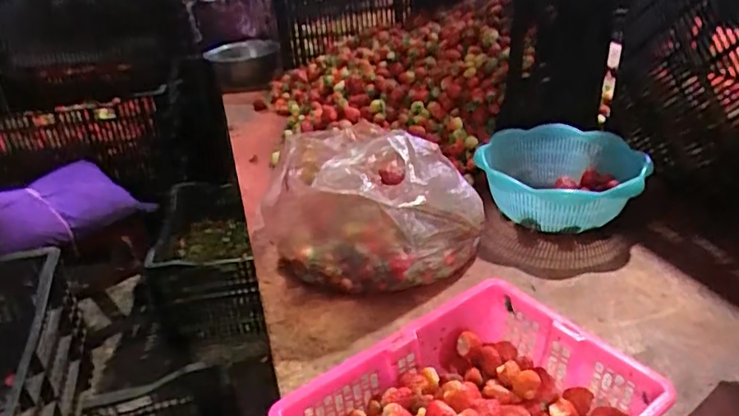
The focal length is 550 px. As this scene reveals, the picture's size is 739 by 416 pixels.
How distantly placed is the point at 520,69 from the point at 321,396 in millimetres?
847

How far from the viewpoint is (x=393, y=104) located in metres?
1.26

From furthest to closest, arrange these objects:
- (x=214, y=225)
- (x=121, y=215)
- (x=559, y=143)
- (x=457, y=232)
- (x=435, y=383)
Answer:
(x=214, y=225) → (x=121, y=215) → (x=559, y=143) → (x=457, y=232) → (x=435, y=383)

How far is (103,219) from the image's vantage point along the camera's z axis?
1147 mm

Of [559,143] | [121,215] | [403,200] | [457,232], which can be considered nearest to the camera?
[403,200]

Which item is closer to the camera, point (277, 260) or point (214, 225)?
point (277, 260)

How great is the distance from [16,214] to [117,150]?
317mm

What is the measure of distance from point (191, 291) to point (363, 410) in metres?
0.74

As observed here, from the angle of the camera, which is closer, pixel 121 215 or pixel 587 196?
pixel 587 196

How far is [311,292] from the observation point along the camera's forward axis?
0.73 m

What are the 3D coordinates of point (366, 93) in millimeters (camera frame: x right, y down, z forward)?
(-7, -273, 1314)

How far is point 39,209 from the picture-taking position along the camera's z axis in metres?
1.06

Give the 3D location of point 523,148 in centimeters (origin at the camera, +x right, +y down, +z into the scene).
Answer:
(27.6, -10.7, 99.0)

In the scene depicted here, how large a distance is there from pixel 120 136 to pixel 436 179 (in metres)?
0.88

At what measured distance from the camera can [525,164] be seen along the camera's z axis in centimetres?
100.0

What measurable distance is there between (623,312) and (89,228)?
1.00 m

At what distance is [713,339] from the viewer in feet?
2.10

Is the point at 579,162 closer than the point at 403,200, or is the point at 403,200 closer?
the point at 403,200

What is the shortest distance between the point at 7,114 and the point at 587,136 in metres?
1.20

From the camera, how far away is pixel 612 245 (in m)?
0.81

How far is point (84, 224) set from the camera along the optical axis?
112.0cm

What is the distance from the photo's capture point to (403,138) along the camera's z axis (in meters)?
0.74

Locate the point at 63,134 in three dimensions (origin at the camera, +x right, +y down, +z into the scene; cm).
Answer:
(-68.5, -16.5, 123.6)
